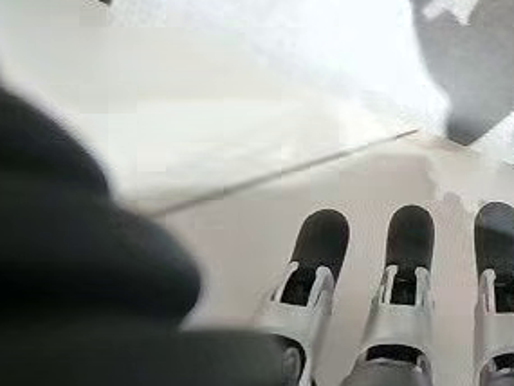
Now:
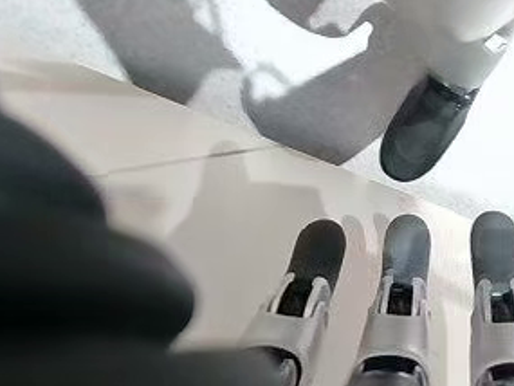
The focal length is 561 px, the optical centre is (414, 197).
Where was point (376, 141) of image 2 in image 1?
[509, 119]
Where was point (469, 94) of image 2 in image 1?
out of view
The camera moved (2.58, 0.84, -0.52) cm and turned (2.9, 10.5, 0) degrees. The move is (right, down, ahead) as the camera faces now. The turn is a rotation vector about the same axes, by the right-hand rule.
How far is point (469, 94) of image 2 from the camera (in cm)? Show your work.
In image 1: out of view, so can't triangulate
Estimated depth ≈ 54.0 cm
